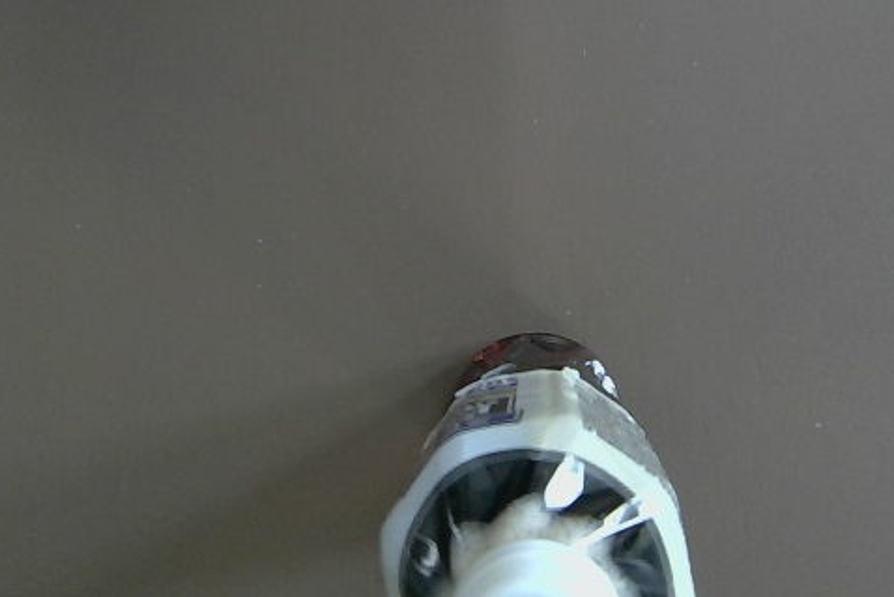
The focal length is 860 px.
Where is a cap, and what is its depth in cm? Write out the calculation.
Location: (533, 582)
Opposite edges: (455, 583), (612, 583)
Size in pixels = 612 - 455 = 157 px
Physical size ≈ 2.6 cm
Distance from the camera = focal length · physical size / size in pixels = 860 · 2.6 / 157 = 14.2 cm
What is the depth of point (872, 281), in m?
0.327
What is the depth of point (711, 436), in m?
0.328
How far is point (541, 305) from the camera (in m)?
0.336
